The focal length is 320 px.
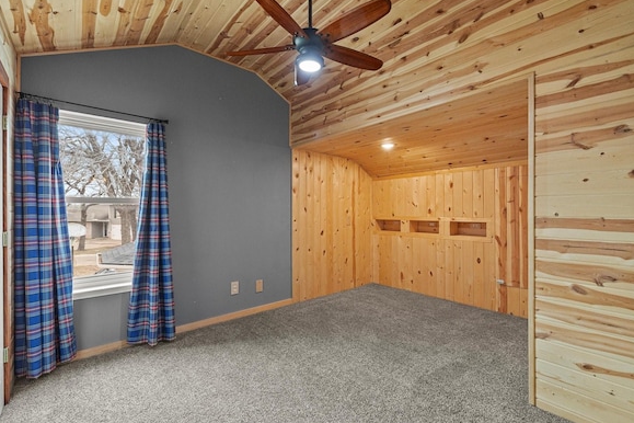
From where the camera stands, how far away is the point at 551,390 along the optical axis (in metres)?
1.80

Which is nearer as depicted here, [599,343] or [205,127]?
[599,343]

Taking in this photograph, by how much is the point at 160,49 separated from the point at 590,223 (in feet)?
11.5

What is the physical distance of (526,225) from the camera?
336 cm

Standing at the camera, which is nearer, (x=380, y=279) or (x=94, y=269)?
(x=94, y=269)

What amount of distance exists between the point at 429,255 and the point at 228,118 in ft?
9.80

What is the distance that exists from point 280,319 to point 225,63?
108 inches

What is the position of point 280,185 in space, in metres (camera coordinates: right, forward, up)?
(-0.43, 3.86, 0.31)

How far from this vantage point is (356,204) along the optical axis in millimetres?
4759

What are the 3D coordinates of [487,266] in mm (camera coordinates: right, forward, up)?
(1950, 3648, -631)

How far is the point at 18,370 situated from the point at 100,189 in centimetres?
139

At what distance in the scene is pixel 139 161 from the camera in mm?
2970

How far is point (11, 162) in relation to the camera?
2155mm

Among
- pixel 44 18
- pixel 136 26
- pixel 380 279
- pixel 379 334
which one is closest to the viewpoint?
pixel 44 18

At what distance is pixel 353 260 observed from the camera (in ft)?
15.4

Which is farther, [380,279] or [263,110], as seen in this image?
[380,279]

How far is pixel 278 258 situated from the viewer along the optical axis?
12.6 ft

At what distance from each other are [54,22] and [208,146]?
1437 mm

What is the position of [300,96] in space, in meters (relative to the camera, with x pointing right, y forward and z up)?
(-0.19, 3.68, 1.30)

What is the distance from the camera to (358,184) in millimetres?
4781

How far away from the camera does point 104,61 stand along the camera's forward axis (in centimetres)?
268

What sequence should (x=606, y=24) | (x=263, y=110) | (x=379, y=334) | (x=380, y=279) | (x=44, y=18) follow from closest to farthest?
(x=606, y=24) < (x=44, y=18) < (x=379, y=334) < (x=263, y=110) < (x=380, y=279)

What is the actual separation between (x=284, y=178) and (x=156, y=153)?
4.82ft
